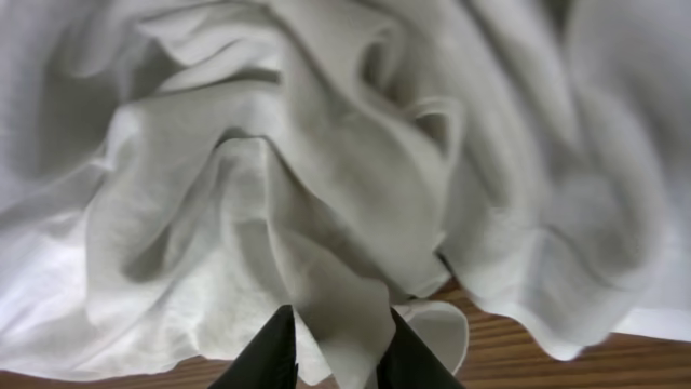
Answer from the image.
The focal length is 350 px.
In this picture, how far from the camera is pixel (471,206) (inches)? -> 3.6 inches
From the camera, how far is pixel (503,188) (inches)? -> 3.4 inches
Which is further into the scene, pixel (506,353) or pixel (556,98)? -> Pixel (506,353)
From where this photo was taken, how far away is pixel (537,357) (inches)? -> 4.8 inches
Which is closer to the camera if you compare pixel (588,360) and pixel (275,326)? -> Pixel (275,326)
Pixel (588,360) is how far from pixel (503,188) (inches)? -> 3.0 inches
